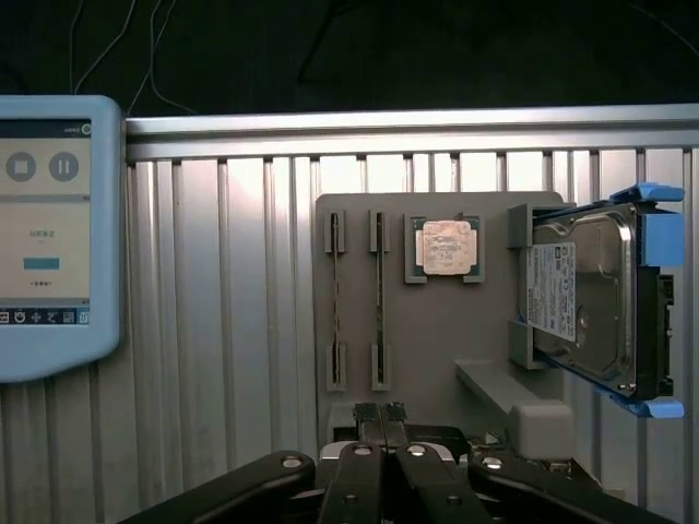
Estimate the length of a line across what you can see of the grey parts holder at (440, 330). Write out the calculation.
Real size ≈ 16.8 cm
Edge pixels: (316, 319), (516, 317)
Size in pixels = √((516 − 316)² + (319 − 317)²) = 200 px
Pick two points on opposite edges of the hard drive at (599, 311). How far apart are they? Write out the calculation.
Real size ≈ 10.1 cm
Edge pixels: (599, 204), (599, 383)
Size in pixels = 383 − 204 = 179 px
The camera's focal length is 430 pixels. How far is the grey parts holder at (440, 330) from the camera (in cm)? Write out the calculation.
Distance = focal length × real size / size in pixels = 430 × 16.8 / 200 = 36.1 cm
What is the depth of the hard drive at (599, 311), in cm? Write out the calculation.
Distance = focal length × real size / size in pixels = 430 × 10.1 / 179 = 24.3 cm
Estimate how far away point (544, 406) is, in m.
0.23
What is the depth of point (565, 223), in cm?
28.2
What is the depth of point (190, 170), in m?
0.37
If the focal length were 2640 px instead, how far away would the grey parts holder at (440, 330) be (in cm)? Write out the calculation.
Distance = focal length × real size / size in pixels = 2640 × 16.8 / 200 = 221.8 cm
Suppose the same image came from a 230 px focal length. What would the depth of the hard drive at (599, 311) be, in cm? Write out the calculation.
Distance = focal length × real size / size in pixels = 230 × 10.1 / 179 = 13.0 cm
